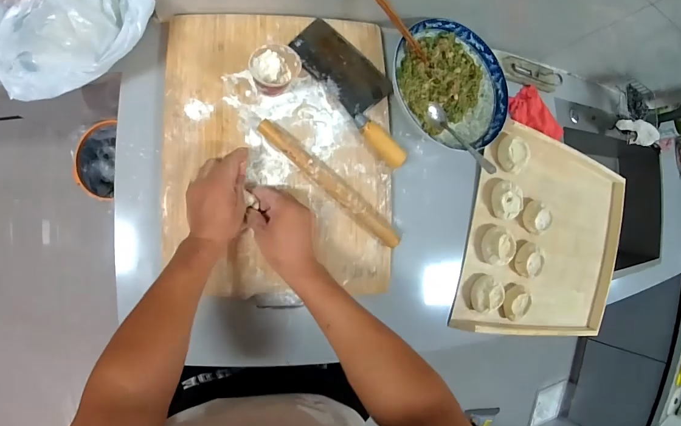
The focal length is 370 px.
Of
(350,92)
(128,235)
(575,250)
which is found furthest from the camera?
(575,250)

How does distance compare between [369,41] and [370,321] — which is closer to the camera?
[370,321]

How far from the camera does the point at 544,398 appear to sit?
6.012 feet

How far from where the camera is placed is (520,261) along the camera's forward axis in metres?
0.691

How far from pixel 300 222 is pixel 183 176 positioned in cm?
19.1

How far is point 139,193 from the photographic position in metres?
0.512

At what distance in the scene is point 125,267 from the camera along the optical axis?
51.0 centimetres

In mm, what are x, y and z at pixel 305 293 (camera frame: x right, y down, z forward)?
(-42, 101, 464)

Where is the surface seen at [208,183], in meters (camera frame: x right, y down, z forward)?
(-0.179, -0.041, 0.486)

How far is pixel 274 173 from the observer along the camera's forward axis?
0.555 m

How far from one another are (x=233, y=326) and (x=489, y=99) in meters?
0.601

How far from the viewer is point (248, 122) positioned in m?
0.543

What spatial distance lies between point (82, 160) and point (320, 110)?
83.5 cm

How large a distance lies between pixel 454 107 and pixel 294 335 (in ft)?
1.583

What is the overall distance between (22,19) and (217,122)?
1.252 feet

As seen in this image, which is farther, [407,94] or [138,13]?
[407,94]

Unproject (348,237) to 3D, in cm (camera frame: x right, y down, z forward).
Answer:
(1.2, 3.8, 58.3)

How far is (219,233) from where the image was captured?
0.474 m

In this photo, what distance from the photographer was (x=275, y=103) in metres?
0.554

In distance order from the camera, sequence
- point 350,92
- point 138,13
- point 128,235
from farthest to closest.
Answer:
point 350,92
point 128,235
point 138,13

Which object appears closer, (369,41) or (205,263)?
(205,263)

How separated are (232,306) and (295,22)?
1.555 ft

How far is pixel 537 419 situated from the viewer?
72.17 inches
